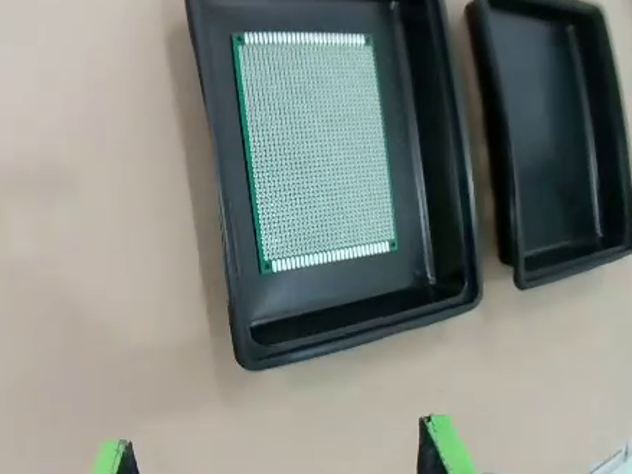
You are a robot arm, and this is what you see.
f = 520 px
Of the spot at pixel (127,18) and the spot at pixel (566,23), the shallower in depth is the spot at pixel (127,18).
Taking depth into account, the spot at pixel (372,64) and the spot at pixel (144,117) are 12.6 cm apart.
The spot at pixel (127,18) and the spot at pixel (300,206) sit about 12.6 cm from each other.
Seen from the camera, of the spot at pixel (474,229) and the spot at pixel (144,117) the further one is the spot at pixel (474,229).
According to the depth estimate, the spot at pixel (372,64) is 27.5 cm from the camera.
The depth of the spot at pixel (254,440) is 25.3 cm.
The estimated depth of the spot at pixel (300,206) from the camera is 26.0 cm.
